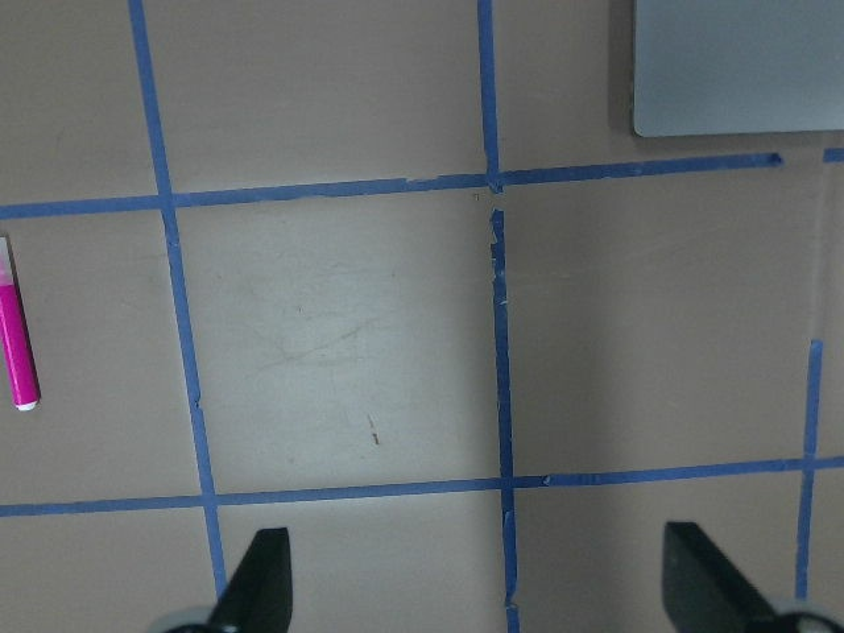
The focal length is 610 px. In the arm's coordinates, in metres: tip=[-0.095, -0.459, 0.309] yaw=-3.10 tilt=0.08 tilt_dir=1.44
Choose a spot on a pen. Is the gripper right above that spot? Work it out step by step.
Pen: pixel (15, 336)
Going straight down, the gripper lands at: (447, 319)
Gap right in the image ≈ -0.327 m
Gap up in the image ≈ -0.008 m
Image right, in the arm's axes = (cos(yaw), sin(yaw)) = (cos(-3.10), sin(-3.10)) = (-0.999, -0.042)
Image up, in the arm's axes = (-sin(yaw), cos(yaw)) = (0.042, -0.999)
Move = gap right * image right + gap up * image up = -0.327 * (-0.999, -0.042) + (-0.008) * (0.042, -0.999) = (0.326, 0.022) m
Target = tip + move = (-0.095, -0.459) + (0.326, 0.022) = (0.231, -0.437) m
Length of the move = sqrt(0.326^2 + 0.022^2) = 0.327 m
Lined up (within 0.02 m)? 0.327 >= 0.02, so no
